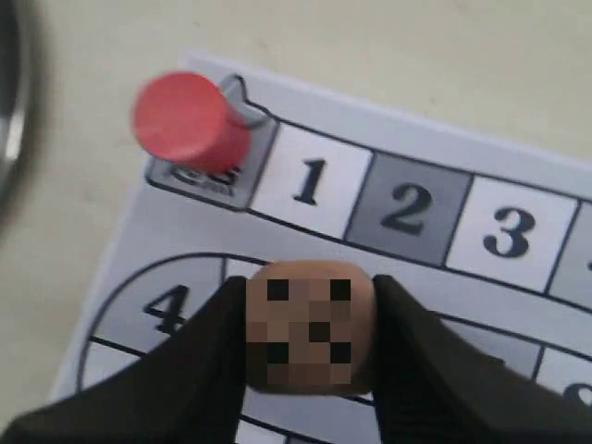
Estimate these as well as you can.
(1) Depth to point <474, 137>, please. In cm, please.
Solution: 21.1 centimetres
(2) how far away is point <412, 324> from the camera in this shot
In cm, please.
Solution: 8.9 centimetres
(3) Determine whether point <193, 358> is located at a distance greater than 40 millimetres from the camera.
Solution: yes
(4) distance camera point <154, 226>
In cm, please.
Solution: 21.7 centimetres
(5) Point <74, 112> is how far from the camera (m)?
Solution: 0.224 metres
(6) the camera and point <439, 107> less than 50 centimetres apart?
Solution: yes
